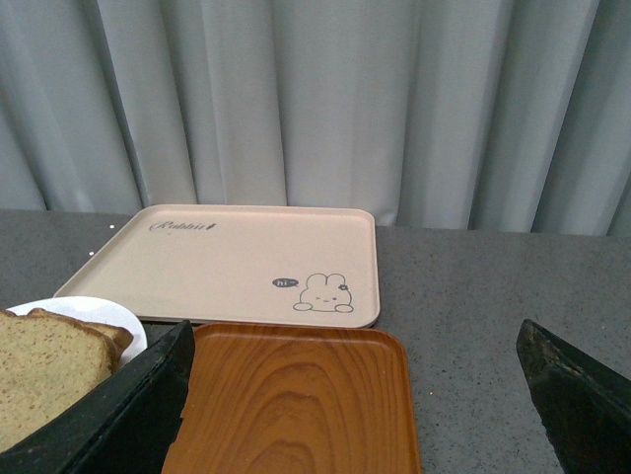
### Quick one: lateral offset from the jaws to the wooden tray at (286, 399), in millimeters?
35 mm to the left

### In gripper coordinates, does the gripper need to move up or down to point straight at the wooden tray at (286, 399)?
down

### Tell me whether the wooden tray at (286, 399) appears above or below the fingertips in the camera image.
below

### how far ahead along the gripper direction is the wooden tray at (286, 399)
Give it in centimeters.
15.6 cm

